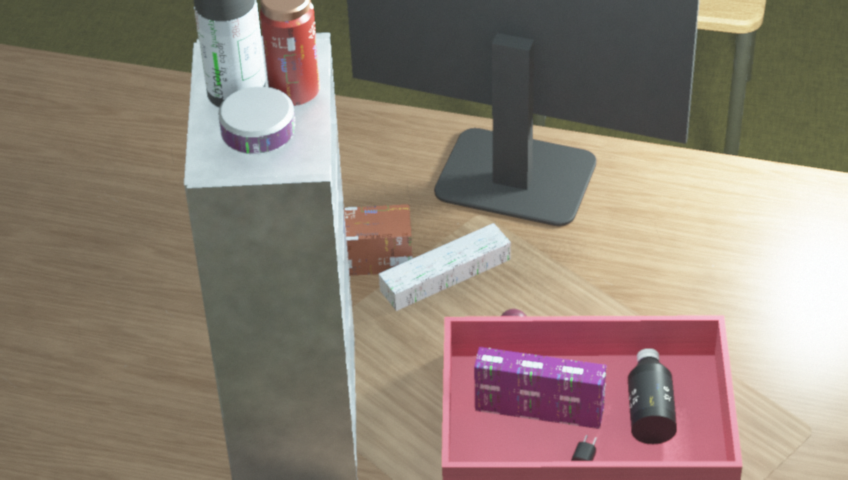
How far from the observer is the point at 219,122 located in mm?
2159

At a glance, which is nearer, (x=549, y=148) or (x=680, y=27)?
(x=680, y=27)

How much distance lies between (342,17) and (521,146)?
1511mm

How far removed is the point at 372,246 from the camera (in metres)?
2.744

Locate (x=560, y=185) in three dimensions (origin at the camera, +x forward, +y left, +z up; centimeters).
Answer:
(289.3, -20.6, 8.2)

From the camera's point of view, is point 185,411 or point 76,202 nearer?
point 185,411

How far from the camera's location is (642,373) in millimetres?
2555

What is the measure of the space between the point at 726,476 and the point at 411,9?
81.3 centimetres

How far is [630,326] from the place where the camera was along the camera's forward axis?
261.3 cm

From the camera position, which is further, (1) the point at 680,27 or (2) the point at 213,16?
(1) the point at 680,27

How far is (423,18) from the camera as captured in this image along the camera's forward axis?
275.7cm

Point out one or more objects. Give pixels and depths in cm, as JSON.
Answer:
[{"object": "can", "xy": [256, 120], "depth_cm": 214.7}, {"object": "box", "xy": [539, 387], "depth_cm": 252.9}]

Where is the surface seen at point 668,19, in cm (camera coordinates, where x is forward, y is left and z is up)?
(261.4, -33.3, 30.1)

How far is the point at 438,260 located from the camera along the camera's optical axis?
2750 mm

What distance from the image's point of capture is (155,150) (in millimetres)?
2992

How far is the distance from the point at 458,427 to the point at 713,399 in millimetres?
348

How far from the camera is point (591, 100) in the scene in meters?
2.759

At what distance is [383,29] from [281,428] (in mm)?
674
